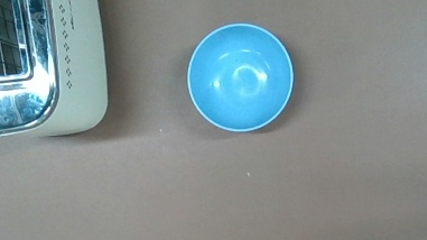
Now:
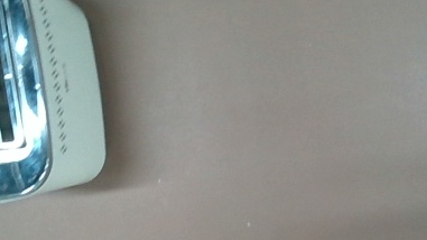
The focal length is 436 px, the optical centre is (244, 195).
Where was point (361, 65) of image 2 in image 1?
[362, 18]
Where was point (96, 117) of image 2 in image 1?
[100, 62]
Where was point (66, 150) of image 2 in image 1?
[72, 86]
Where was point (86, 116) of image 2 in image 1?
[90, 58]
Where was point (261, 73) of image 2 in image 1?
[264, 24]
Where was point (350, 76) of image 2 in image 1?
[351, 29]
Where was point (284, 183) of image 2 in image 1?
[283, 134]
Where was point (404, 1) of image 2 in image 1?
out of view
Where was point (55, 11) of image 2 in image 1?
out of view
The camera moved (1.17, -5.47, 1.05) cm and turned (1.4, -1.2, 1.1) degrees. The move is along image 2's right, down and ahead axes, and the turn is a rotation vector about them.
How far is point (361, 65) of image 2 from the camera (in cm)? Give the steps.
Match in image 1: (362, 18)
Lens distortion: small
With the camera's turn undone = (362, 18) rotated by (-1.4, 1.2, -1.1) degrees = (367, 27)
Disparity in y = 27 - 65 = -38 px
Pixels from centre = 27 - 195 = -168 px
Depth = (focal length * move down - pixels from centre * move ahead) / disparity = (436 * (-5.47) - (-168) * 1.05) / (-38) = (-2384.92 - (-176.4)) / (-38) = -2208.52 / (-38) = 58.1 cm
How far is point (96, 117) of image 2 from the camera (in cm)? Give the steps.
Match in image 1: (100, 62)
Lens distortion: small
With the camera's turn undone = (100, 62) rotated by (-1.4, 1.2, -1.1) degrees = (109, 77)
Disparity in y = 77 - 117 = -40 px
Pixels from centre = 77 - 195 = -118 px
Depth = (focal length * move down - pixels from centre * move ahead) / disparity = (436 * (-5.47) - (-118) * 1.05) / (-40) = (-2384.92 - (-123.9)) / (-40) = -2261.02 / (-40) = 56.5 cm
